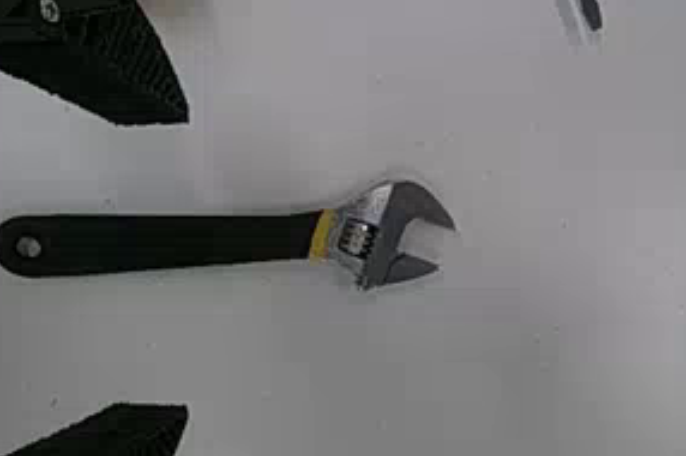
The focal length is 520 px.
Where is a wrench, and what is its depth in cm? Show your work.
Location: (61, 246)
Endpoints: (8, 270), (454, 228)
Size in the image = √((454 − 8)² + (270 − 228)²) = 448 px
Actual size ≈ 19.2 cm
Depth = focal length × actual size / size in the image = 520 × 19.2 / 448 = 22.3 cm
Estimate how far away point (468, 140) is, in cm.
25.0
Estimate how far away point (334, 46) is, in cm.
23.1
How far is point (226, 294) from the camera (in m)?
0.23
